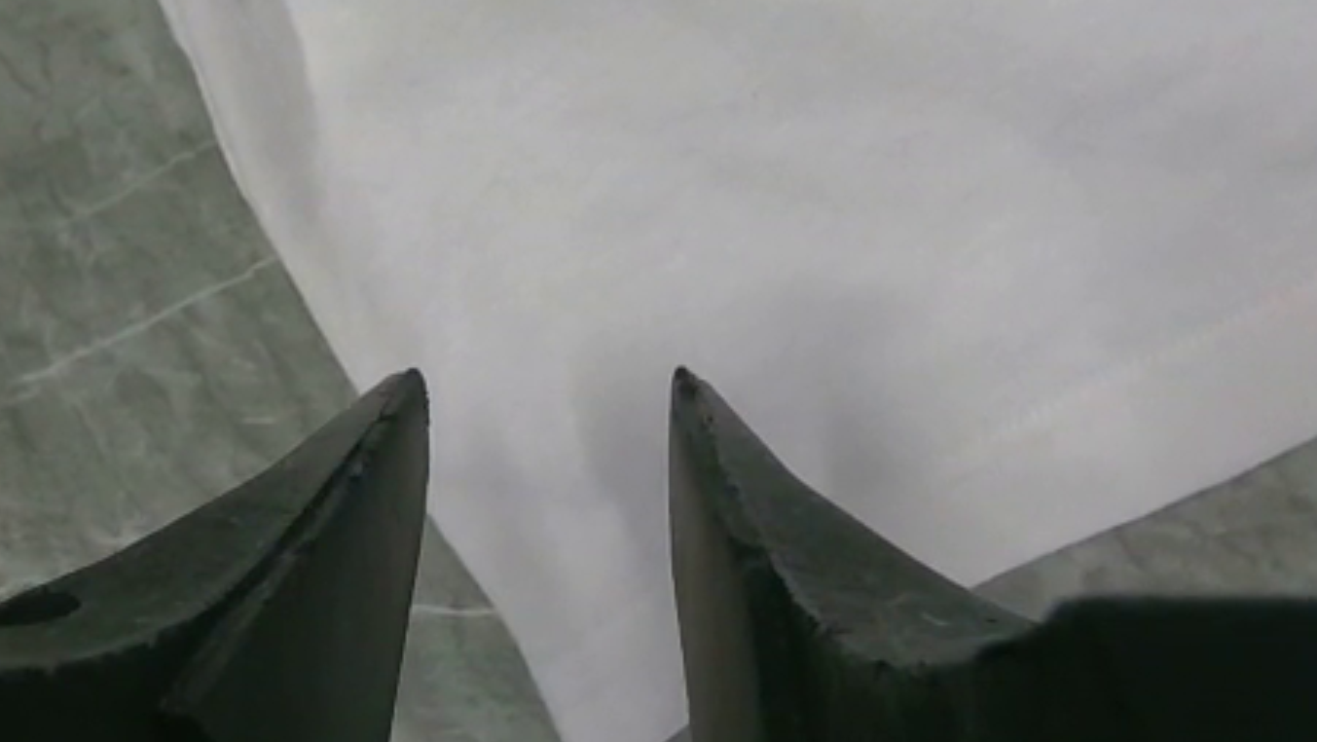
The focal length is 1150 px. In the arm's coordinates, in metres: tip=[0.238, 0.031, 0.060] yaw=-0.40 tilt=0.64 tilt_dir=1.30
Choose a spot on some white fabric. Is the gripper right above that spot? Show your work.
White fabric: pixel (906, 4)
Spot straight below the gripper: (582, 304)
Offset right in the picture ≈ 0.052 m
Offset up in the picture ≈ 0.050 m
Picture right, in the arm's axes = (cos(yaw), sin(yaw)) = (cos(-0.40), sin(-0.40)) = (0.921, -0.389)
Picture up, in the arm's axes = (-sin(yaw), cos(yaw)) = (0.389, 0.921)
Move = offset right × picture right + offset up × picture up = 0.052 × (0.921, -0.389) + 0.050 × (0.389, 0.921) = (0.067, 0.026) m
New position = tip + move = (0.238, 0.031) + (0.067, 0.026) = (0.305, 0.057) m
Distance to move = √(0.067² + 0.026²) = 0.072 m
Lined up (within 0.02 m)? 0.072 ≥ 0.02, so no
